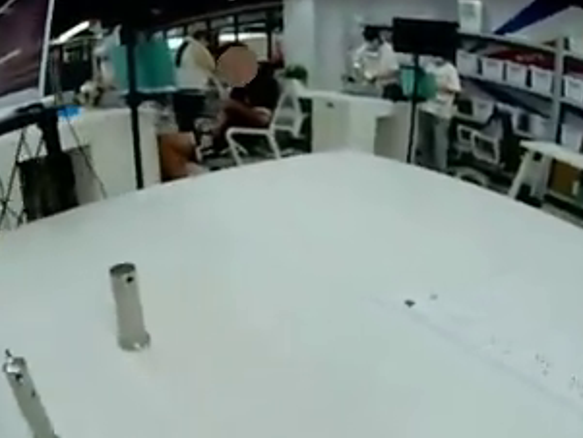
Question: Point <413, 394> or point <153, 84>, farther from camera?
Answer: point <153, 84>

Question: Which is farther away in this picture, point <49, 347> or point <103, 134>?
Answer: point <103, 134>

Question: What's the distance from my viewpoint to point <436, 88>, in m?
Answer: 3.67

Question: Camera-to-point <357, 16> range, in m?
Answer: 5.40

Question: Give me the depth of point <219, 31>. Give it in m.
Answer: 5.47

